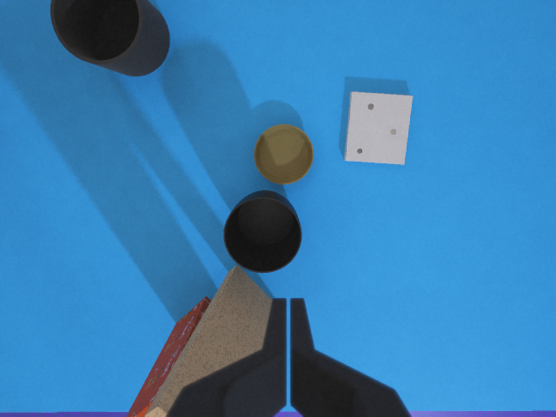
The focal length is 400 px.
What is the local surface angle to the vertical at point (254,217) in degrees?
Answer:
90
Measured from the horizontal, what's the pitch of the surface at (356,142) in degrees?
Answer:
0
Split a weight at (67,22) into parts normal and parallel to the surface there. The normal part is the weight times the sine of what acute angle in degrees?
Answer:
0
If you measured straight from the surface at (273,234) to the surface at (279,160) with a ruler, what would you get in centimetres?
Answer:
8.1
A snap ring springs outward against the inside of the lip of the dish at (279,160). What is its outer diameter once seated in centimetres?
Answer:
5.9
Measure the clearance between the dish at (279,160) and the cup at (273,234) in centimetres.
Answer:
0.9
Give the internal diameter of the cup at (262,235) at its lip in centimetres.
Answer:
6.9
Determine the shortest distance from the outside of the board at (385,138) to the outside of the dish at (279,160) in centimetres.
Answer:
3.4
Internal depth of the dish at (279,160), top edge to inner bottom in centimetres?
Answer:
1.0
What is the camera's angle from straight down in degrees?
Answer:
11
